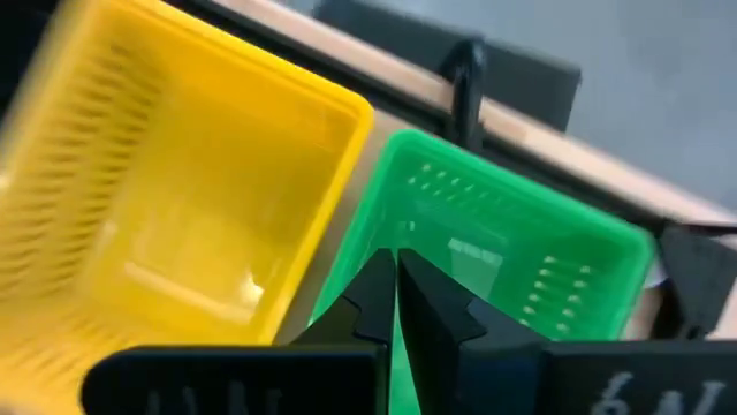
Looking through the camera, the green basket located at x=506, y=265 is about 0.214 metres away.
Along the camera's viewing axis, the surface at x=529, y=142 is 0.236 metres out.
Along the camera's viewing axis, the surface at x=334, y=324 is 0.065 metres out.
